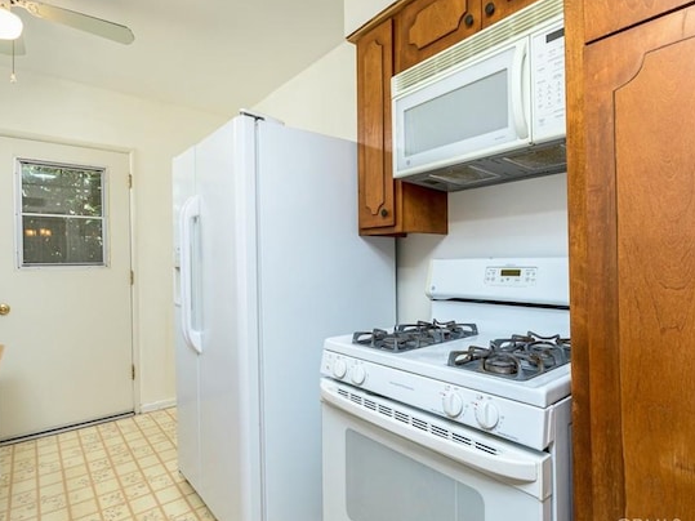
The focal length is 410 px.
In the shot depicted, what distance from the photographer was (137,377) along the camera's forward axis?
312 cm

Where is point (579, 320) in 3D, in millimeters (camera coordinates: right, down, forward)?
(444, 115, 774)

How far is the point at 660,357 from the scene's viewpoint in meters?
0.66

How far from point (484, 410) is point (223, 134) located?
1348 millimetres

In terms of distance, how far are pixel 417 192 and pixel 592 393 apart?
112 cm

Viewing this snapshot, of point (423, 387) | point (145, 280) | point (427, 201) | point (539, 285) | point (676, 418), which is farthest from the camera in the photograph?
point (145, 280)

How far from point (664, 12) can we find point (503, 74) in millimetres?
587

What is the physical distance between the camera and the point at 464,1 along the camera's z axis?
135cm

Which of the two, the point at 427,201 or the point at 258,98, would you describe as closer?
the point at 427,201

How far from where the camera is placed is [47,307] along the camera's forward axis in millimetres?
2792

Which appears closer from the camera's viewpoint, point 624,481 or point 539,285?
point 624,481

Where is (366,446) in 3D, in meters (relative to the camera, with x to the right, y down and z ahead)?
(0.06, 0.56, 1.22)

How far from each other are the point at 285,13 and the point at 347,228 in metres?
1.20

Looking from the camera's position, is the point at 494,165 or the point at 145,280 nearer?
the point at 494,165

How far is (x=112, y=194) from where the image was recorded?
303 cm

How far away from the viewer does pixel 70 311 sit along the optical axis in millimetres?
2871

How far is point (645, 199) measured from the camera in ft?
2.21

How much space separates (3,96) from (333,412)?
2932mm

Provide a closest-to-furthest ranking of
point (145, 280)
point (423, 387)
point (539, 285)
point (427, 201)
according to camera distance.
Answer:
point (423, 387)
point (539, 285)
point (427, 201)
point (145, 280)

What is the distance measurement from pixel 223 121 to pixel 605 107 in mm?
3357

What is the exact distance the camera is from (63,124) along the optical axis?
2.82 meters

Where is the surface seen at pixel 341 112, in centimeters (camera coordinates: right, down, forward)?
(-4, -89, 247)

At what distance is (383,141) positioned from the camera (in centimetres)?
168
